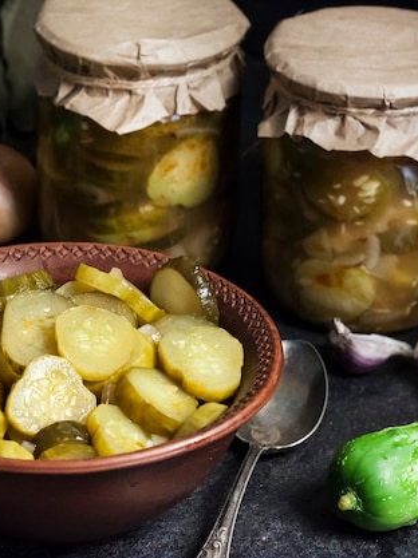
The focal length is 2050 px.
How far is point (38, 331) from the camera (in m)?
0.79
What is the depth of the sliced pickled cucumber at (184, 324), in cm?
79.9
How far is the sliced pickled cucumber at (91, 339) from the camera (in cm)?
77.8
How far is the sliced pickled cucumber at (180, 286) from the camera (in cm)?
81.6
